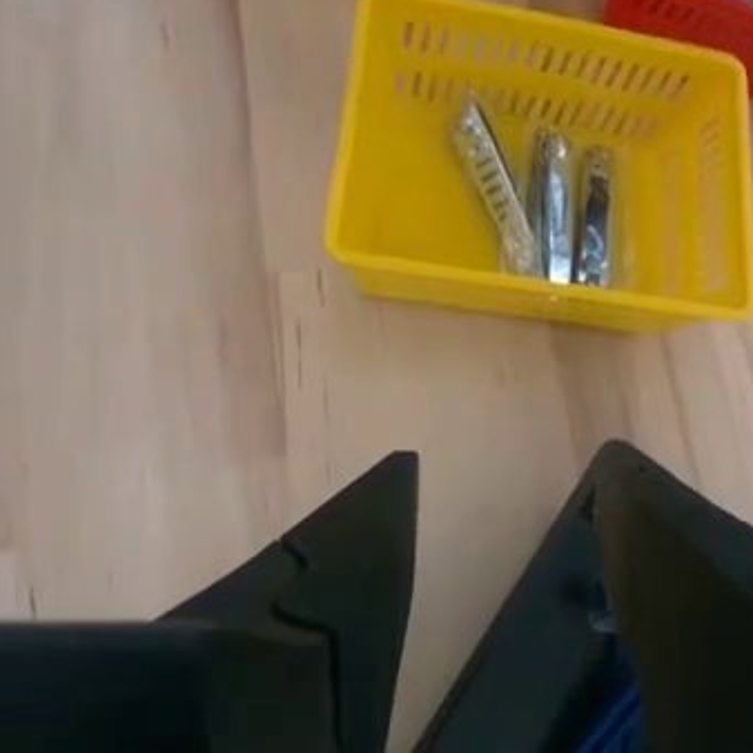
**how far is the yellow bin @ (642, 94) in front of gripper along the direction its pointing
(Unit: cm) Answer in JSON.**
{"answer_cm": 22.7}

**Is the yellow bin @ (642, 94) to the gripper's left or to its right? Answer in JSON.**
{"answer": "right"}

